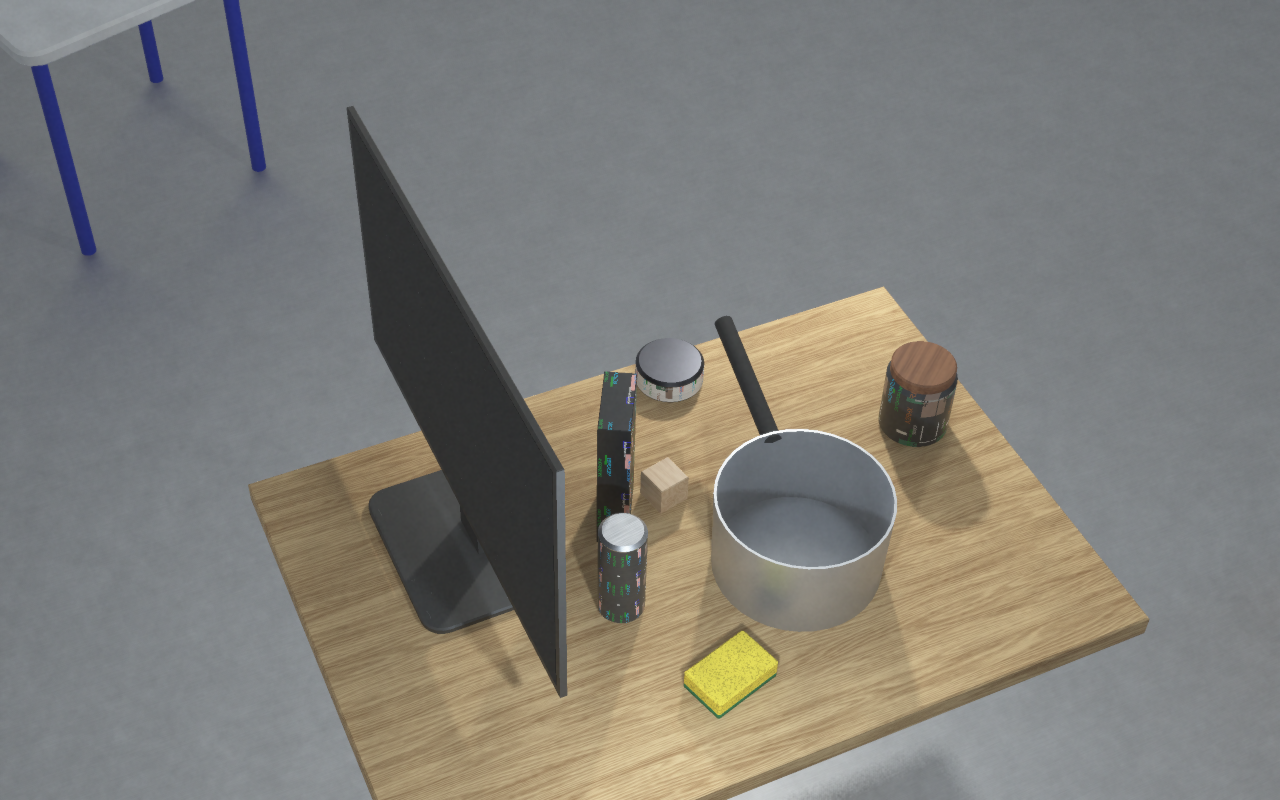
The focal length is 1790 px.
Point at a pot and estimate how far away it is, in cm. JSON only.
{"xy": [797, 518], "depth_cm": 207.0}
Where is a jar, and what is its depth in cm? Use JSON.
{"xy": [918, 394], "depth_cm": 209.0}
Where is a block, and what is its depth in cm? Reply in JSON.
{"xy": [664, 485], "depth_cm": 205.3}
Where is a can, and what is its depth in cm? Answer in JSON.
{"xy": [622, 567], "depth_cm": 188.9}
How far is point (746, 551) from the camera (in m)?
1.898
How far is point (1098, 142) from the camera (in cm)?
366.0
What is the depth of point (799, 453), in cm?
204.0
